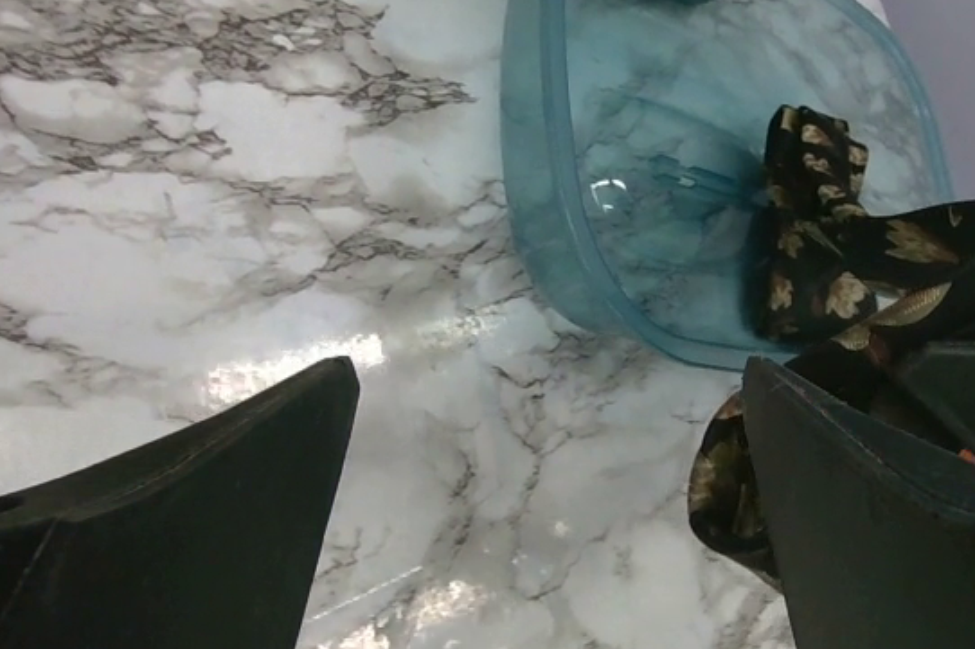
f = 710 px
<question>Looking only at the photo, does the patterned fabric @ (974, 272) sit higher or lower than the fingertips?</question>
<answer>higher</answer>
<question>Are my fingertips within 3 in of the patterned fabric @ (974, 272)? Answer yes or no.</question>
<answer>no</answer>
